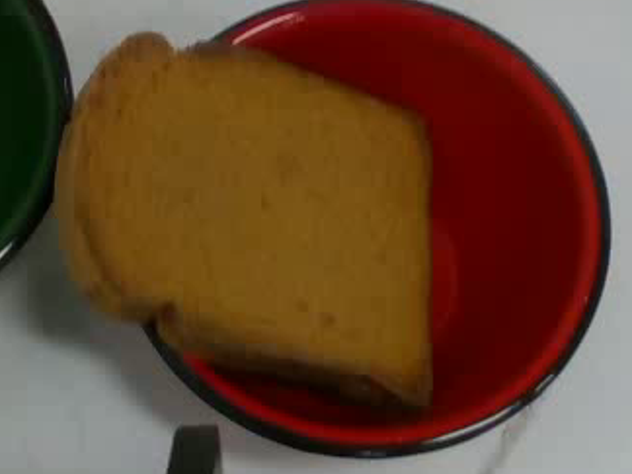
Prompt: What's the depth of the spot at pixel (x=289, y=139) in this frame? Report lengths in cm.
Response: 33.1 cm or so.

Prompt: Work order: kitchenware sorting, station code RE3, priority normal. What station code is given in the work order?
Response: RE3

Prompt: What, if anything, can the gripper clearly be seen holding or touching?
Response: The gripper can't clearly be seen holding or touching anything.

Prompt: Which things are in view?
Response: A slice of bread, a red bowl with a dark rim, part of a green dish, and a small dark object at the bottom edge are in view on a white surface.

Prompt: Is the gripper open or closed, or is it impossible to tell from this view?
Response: Impossible to tell

